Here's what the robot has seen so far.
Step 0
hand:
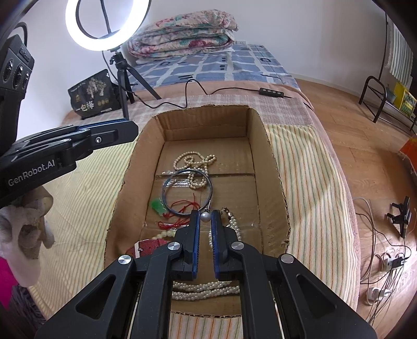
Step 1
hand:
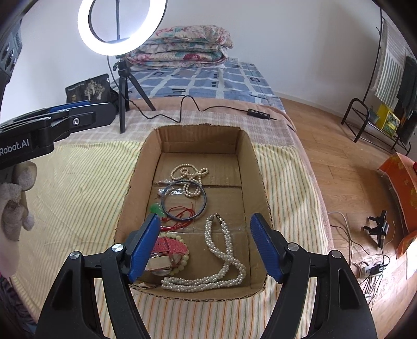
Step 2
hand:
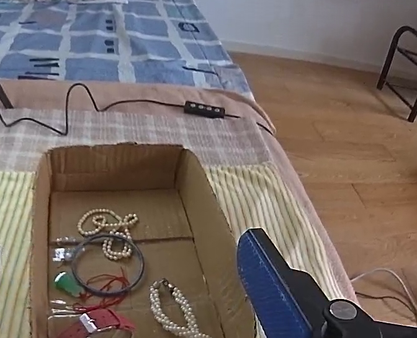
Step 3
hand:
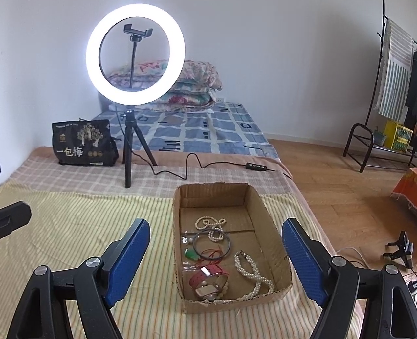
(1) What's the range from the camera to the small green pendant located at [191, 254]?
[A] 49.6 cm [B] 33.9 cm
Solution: B
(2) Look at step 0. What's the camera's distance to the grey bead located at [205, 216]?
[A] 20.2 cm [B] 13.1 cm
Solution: B
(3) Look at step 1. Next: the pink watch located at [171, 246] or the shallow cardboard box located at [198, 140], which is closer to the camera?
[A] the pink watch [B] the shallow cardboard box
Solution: A
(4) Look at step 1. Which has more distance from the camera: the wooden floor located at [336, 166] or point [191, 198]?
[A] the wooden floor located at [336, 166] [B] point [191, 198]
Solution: A
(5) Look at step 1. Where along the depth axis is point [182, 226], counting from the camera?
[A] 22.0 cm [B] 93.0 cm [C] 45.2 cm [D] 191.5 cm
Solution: A
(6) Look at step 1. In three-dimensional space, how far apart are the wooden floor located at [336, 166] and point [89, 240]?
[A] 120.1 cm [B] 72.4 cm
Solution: A
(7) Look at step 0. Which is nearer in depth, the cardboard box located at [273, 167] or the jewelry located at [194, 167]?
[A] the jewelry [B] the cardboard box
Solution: B
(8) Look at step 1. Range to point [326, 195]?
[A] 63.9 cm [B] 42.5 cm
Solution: A
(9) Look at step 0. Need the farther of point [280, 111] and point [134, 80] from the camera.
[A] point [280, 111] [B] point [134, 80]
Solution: B
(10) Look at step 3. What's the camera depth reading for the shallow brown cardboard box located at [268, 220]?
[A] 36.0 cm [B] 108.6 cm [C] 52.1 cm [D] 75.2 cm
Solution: A
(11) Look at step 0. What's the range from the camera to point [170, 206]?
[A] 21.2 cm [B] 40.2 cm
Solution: A
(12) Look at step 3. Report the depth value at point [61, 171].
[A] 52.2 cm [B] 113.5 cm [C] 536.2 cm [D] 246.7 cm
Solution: A
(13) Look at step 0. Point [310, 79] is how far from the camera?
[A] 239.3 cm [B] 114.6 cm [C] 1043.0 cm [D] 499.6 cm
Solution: B
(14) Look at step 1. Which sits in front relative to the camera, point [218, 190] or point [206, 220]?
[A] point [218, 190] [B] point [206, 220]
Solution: B
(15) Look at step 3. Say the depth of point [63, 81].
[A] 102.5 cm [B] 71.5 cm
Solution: B
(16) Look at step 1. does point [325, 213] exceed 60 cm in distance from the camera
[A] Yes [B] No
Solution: B
